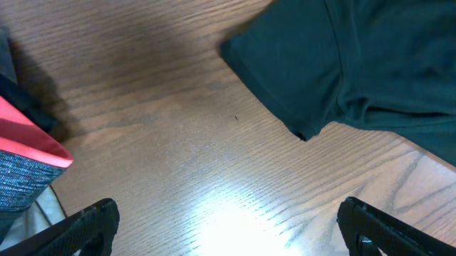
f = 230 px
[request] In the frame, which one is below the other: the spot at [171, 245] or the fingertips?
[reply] the spot at [171, 245]
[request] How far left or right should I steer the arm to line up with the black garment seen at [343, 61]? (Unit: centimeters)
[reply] 14.5 cm right
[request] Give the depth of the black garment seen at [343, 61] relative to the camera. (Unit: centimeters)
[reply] 29.2 cm
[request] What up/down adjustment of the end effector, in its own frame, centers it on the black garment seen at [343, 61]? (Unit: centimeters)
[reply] 2.0 cm up
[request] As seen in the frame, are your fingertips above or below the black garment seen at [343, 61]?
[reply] below
